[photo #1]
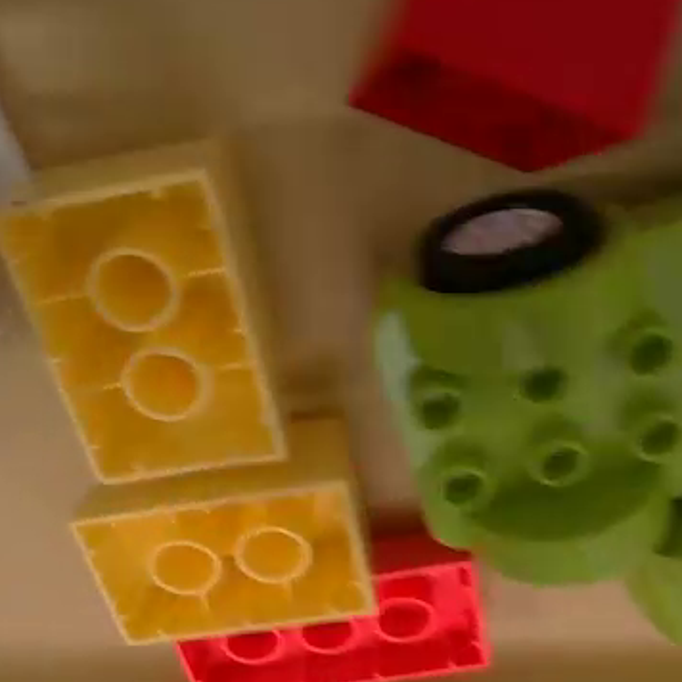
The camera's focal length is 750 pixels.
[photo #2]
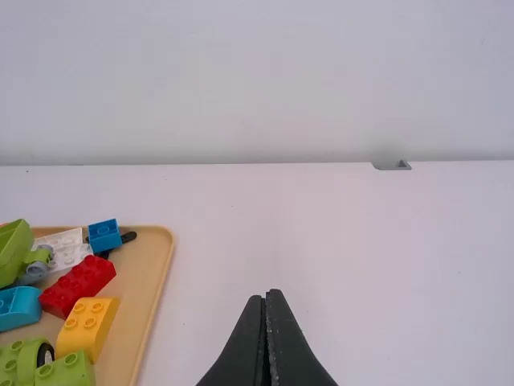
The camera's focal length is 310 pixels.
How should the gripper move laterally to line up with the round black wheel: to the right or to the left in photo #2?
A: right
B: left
B
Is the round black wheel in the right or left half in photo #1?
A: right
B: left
A
